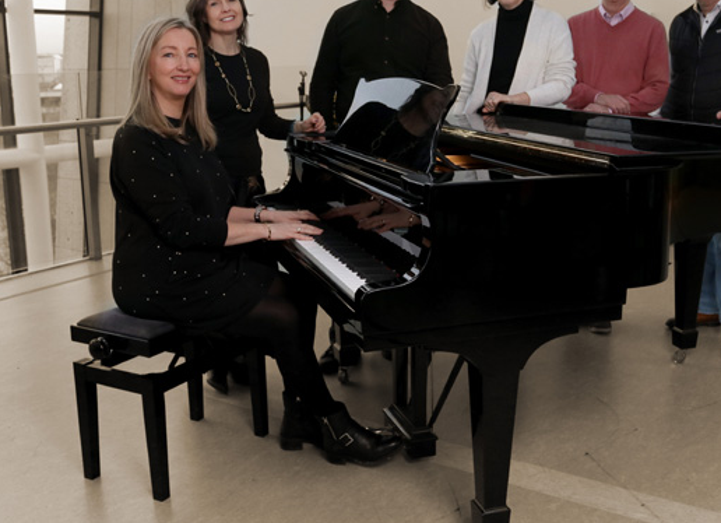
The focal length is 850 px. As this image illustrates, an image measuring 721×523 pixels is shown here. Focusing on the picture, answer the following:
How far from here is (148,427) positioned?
231 centimetres

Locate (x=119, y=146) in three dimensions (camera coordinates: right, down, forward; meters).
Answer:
(-0.64, -0.31, 2.27)

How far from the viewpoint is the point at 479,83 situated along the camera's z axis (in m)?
3.49

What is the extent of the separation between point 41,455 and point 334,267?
1.21 metres

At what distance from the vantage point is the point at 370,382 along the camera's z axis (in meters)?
3.16

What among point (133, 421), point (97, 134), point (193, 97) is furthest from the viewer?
point (97, 134)

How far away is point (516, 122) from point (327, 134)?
745 mm

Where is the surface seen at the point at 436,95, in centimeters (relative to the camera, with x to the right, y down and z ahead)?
(19, -42, 211)

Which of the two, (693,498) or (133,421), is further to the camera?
(133,421)

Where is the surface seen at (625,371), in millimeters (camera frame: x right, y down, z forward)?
(1020, 422, 3236)

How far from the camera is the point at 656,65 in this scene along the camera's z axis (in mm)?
3602

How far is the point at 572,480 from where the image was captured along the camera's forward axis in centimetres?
243

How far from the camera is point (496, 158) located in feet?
8.44

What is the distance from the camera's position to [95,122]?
4875 mm

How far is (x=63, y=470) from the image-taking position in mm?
2571

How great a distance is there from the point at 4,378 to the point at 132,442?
0.85 meters

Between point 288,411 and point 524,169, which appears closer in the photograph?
point 524,169

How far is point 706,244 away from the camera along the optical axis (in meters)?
3.11

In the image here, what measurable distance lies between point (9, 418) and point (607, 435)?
199 centimetres

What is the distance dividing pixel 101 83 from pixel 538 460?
12.8 ft

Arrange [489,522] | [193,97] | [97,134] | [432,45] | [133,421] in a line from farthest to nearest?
[97,134] → [432,45] → [133,421] → [193,97] → [489,522]

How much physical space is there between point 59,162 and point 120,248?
120 inches

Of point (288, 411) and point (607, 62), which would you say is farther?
point (607, 62)
